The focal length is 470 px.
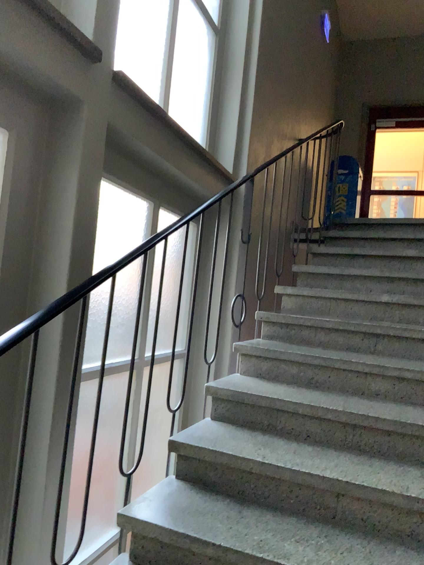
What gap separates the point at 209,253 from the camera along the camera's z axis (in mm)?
2176

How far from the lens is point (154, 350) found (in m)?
1.82

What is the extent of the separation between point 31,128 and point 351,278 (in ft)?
7.11

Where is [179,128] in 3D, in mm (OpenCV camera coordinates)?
(-158, -725, 2307)

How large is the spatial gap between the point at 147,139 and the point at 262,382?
1229mm

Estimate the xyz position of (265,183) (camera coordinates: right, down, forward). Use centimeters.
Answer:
(32, -55, 277)

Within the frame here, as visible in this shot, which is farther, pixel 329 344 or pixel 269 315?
pixel 269 315

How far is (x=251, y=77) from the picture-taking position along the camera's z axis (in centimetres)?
325

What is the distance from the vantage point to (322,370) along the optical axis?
2266mm

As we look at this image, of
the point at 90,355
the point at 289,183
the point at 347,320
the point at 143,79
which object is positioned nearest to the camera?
the point at 90,355

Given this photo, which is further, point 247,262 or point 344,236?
point 344,236

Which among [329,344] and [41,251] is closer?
[41,251]

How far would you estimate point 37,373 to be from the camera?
1585 mm

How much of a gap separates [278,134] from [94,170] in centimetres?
291

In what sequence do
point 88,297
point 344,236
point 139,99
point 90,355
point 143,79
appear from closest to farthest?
1. point 88,297
2. point 90,355
3. point 139,99
4. point 143,79
5. point 344,236

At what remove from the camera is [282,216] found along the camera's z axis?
313 centimetres

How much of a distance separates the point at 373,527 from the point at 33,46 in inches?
72.3

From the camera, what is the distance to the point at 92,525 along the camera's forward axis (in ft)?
5.78

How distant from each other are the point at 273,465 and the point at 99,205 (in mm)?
1376

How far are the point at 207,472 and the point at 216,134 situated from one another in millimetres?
2230

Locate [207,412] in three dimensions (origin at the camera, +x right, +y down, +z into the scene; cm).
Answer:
(-2, 72, 248)

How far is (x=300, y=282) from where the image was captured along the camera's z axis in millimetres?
3170

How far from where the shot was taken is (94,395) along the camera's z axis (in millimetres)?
1722
